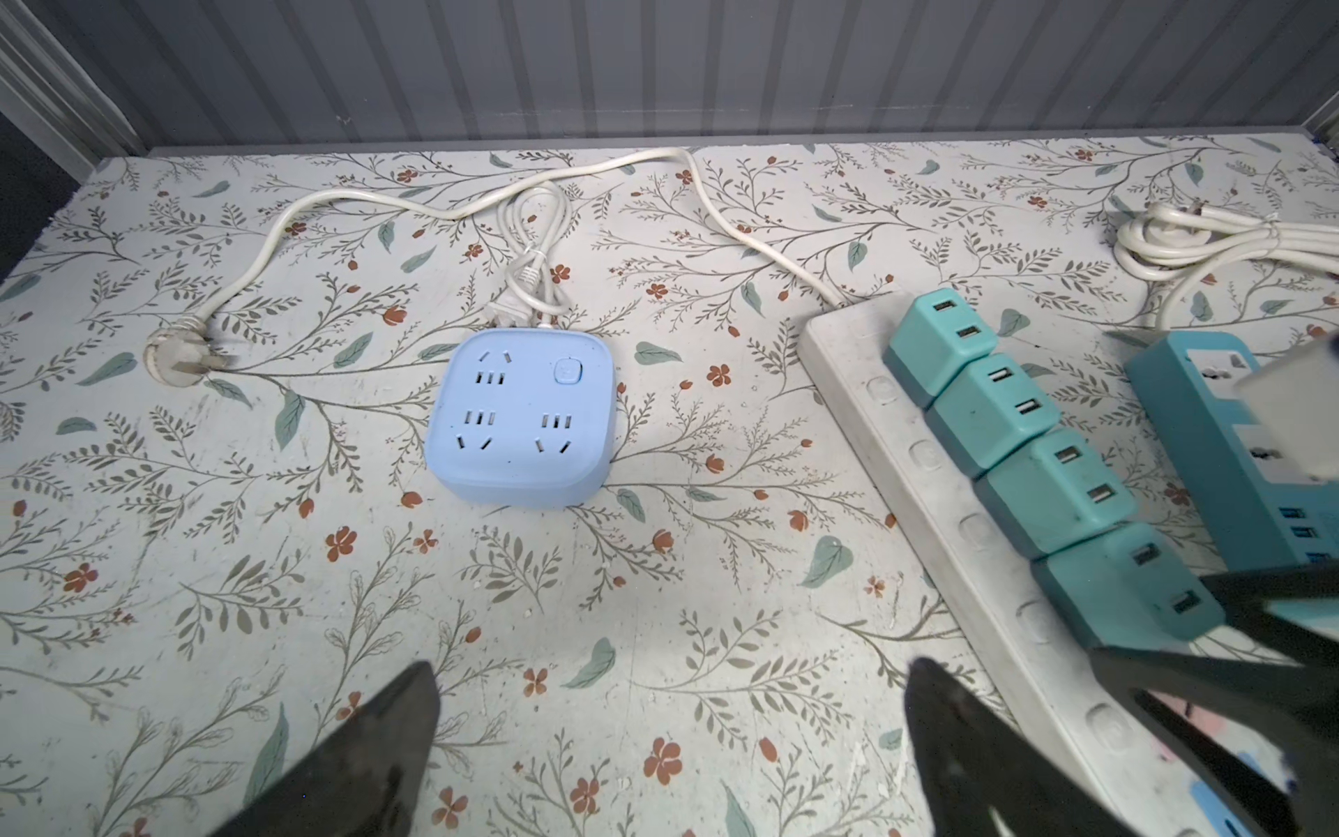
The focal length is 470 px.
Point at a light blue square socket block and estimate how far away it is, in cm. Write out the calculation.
Pixel: (518, 446)
Opposite edges: (434, 409), (613, 424)
Size in the image = √((613 − 434)² + (424 − 409)²) = 180 px
Real size ≈ 9.9 cm
Depth = focal length × real size / size in the image = 470 × 9.9 / 180 = 25.9 cm
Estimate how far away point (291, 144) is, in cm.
45.1
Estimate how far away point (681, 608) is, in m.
0.243
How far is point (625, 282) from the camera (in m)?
0.349
